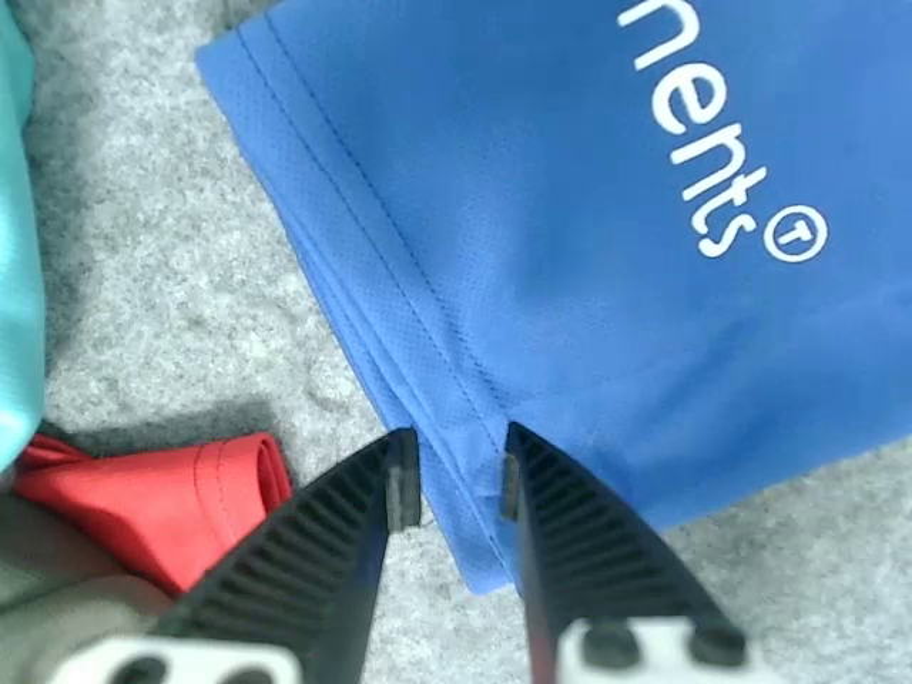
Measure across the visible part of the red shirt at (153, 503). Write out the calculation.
True size ≈ 3.4 cm
Endpoints: (153, 451), (154, 584)
Apparent size = √((154 - 153)² + (584 - 451)²) = 133 px
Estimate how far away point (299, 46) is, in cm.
12.3
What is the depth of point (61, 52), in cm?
14.0
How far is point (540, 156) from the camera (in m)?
0.135
